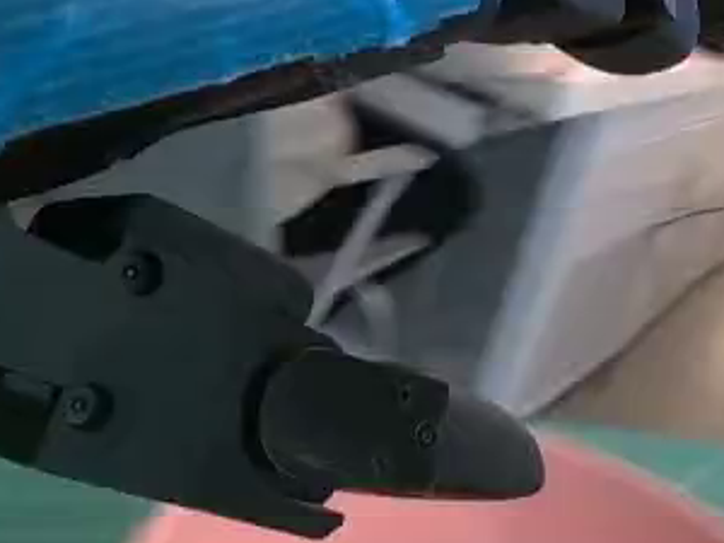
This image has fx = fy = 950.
### distance from camera to the point at (278, 131)?
1.07 m

### Which is farther out, the point at (544, 201) or the point at (655, 179)?
the point at (655, 179)

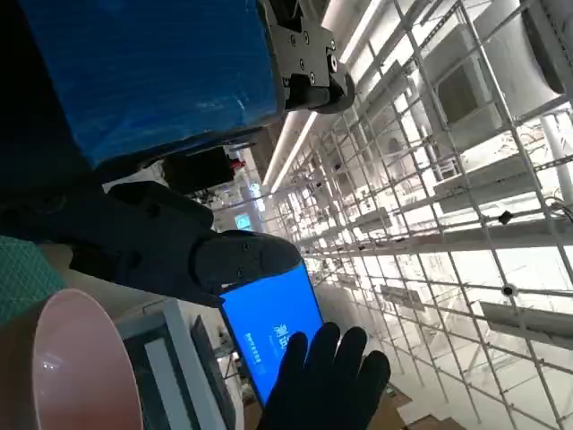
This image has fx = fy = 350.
### distance from camera to the point at (474, 63)?
2.61 m

### Which is farther out, the point at (543, 20) or the point at (488, 118)?
the point at (488, 118)

